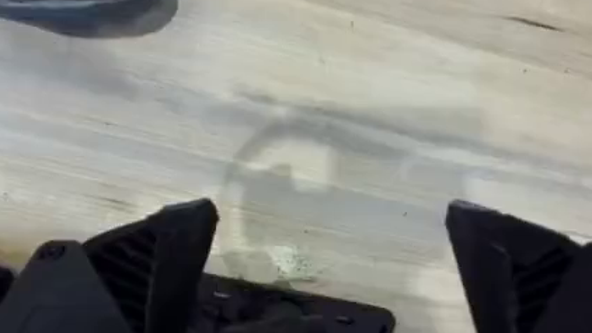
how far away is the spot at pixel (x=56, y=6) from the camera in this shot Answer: 38.2 centimetres
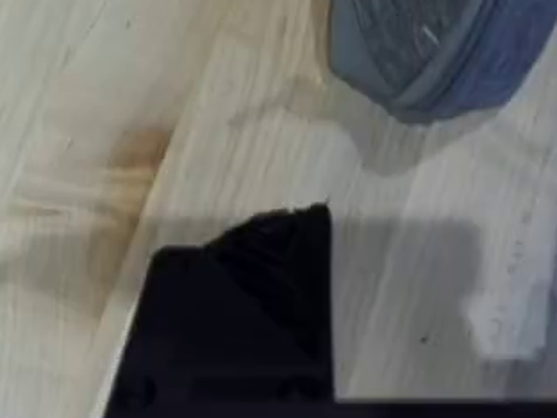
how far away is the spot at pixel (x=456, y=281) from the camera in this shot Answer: 24.3 centimetres
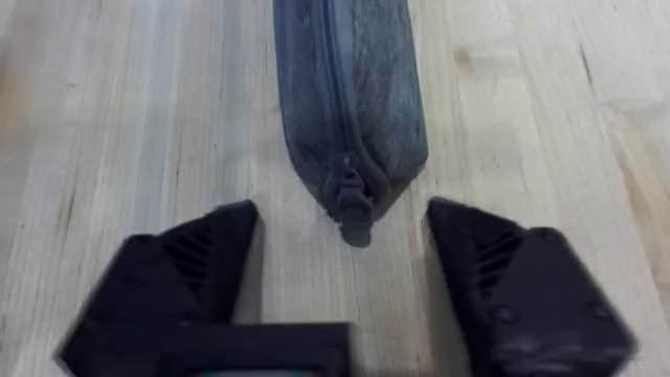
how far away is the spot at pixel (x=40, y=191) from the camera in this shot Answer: 23.1 centimetres
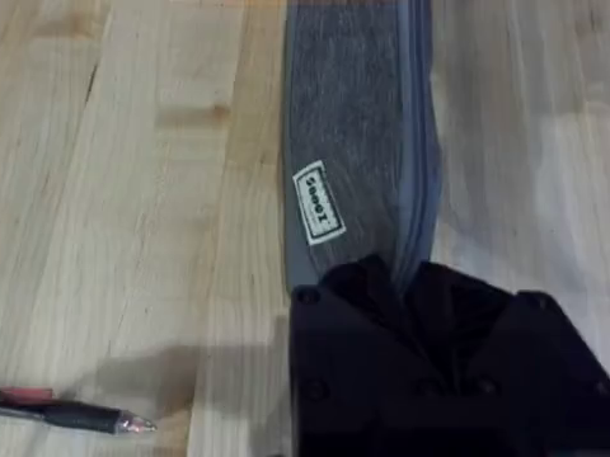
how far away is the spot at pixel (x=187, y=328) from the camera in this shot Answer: 24.4 centimetres
